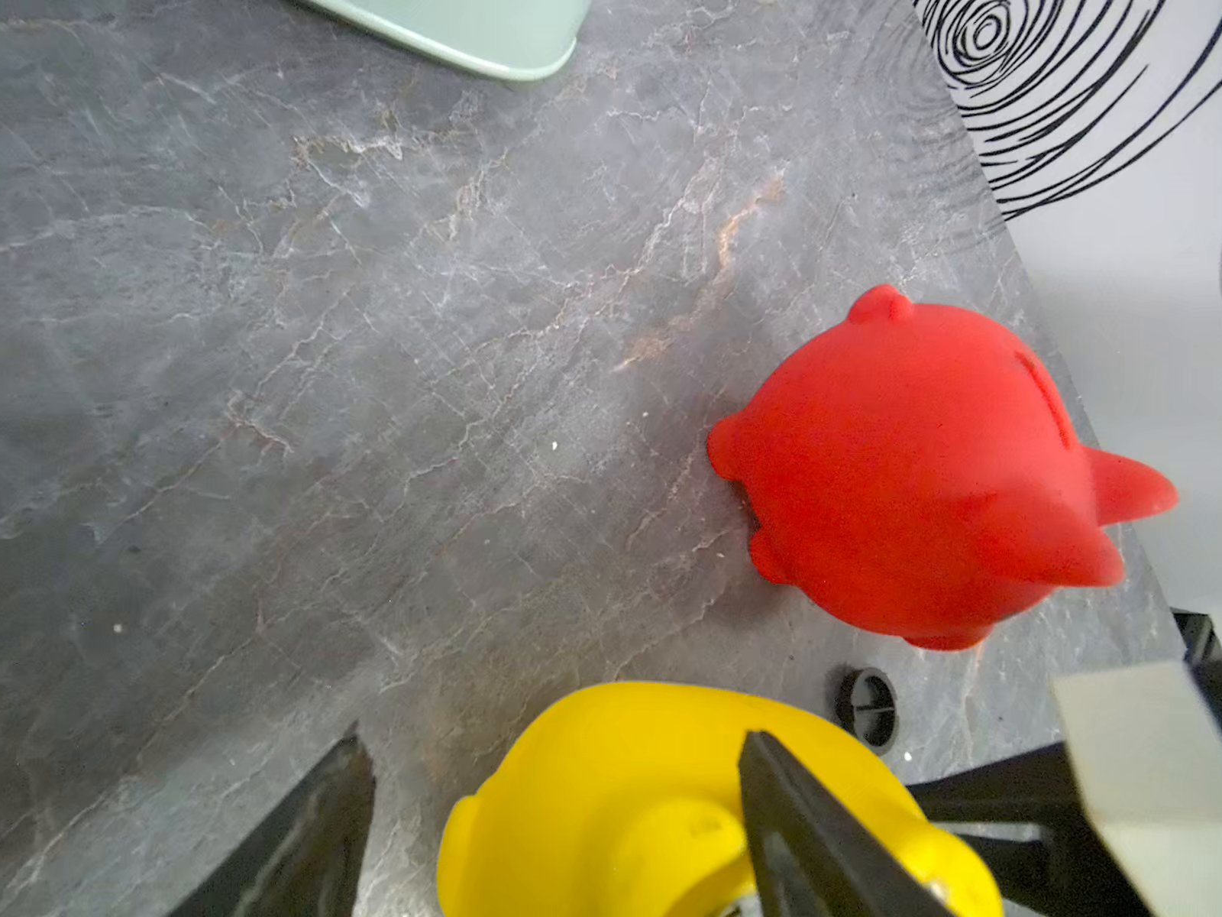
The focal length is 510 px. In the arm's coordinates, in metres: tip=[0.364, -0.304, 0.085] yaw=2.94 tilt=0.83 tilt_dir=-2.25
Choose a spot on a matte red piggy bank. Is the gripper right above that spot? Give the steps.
Matte red piggy bank: pixel (936, 501)
Going straight down, the gripper lands at: (441, 692)
Error right in the image ≈ 0.125 m
Error up in the image ≈ 0.053 m
Image right, in the arm's axes = (cos(yaw), sin(yaw)) = (cos(2.94), sin(2.94)) = (-0.980, 0.200)
Image up, in the arm's axes = (-sin(yaw), cos(yaw)) = (-0.200, -0.980)
Move = error right × image right + error up × image up = 0.125 × (-0.980, 0.200) + 0.053 × (-0.200, -0.980) = (-0.133, -0.027) m
Target = tip + move = (0.364, -0.304) + (-0.133, -0.027) = (0.231, -0.331) m
Length of the move = √((-0.133)² + (-0.027)²) = 0.136 m
Lined up (within 0.02 m)? 0.136 ≥ 0.02, so no
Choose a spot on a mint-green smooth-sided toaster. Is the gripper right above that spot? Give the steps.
Mint-green smooth-sided toaster: pixel (509, 40)
Going straight down, the gripper lands at: (441, 692)
Error right in the image ≈ 0.003 m
Error up in the image ≈ 0.209 m
Image right, in the arm's axes = (cos(yaw), sin(yaw)) = (cos(2.94), sin(2.94)) = (-0.980, 0.200)
Image up, in the arm's axes = (-sin(yaw), cos(yaw)) = (-0.200, -0.980)
Move = error right × image right + error up × image up = 0.003 × (-0.980, 0.200) + 0.209 × (-0.200, -0.980) = (-0.045, -0.204) m
Target = tip + move = (0.364, -0.304) + (-0.045, -0.204) = (0.319, -0.508) m
Length of the move = √((-0.045)² + (-0.204)²) = 0.209 m
Lined up (within 0.02 m)? 0.209 ≥ 0.02, so no
